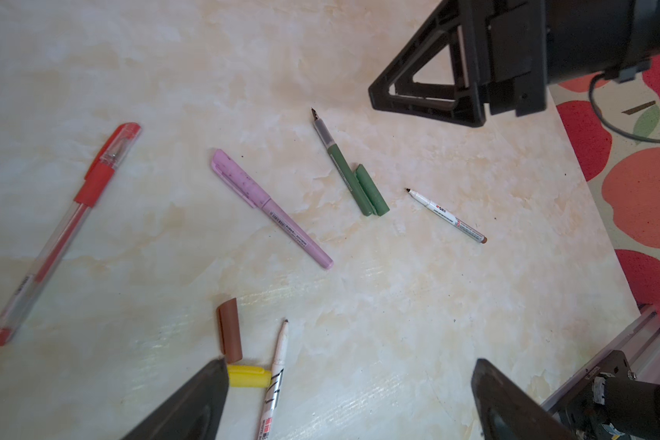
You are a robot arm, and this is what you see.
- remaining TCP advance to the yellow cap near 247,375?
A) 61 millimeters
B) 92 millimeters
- A)
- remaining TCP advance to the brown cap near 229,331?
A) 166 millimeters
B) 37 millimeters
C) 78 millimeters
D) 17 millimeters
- C)
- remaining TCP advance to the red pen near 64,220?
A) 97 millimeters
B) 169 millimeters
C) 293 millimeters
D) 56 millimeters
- A)
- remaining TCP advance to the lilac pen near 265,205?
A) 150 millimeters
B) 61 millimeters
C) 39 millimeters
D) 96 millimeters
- A)
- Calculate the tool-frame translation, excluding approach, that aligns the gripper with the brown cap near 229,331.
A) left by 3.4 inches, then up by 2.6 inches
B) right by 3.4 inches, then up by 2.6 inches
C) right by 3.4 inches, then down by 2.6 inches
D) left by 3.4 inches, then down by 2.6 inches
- D)
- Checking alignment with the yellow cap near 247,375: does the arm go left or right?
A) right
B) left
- B)
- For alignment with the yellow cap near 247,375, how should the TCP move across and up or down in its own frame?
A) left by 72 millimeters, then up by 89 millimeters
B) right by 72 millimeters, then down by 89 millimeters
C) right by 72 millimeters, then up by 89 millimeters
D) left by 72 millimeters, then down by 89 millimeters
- D)
